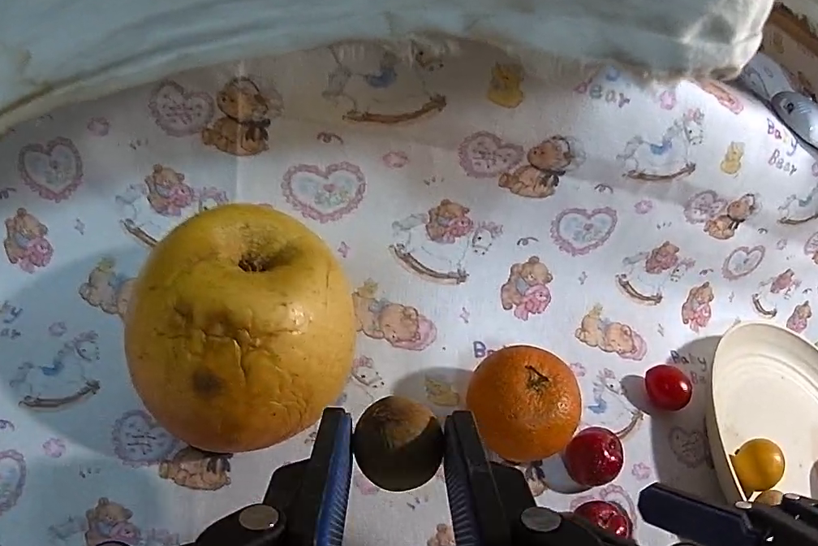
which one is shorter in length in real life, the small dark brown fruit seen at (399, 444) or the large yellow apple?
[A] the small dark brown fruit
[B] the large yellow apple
[A] the small dark brown fruit

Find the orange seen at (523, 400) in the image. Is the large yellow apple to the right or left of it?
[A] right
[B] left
[B] left

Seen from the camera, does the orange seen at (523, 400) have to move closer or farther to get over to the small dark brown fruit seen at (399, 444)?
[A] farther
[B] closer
[B] closer

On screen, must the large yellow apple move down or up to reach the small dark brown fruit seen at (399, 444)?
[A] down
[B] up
[A] down

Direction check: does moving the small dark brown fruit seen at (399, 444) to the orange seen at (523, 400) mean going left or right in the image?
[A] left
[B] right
[B] right

